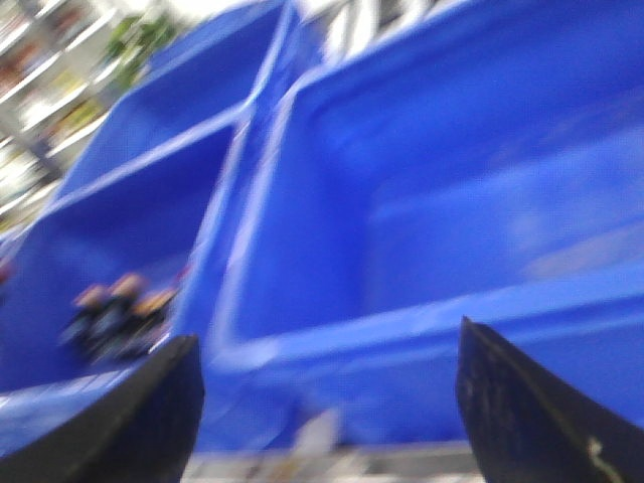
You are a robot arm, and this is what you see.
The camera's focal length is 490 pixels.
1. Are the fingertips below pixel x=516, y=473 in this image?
no
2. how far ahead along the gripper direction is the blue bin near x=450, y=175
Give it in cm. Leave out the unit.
42.2
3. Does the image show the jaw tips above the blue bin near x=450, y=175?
no
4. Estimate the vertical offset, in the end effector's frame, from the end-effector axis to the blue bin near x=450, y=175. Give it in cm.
down: 6.1
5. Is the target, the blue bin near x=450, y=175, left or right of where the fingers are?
right
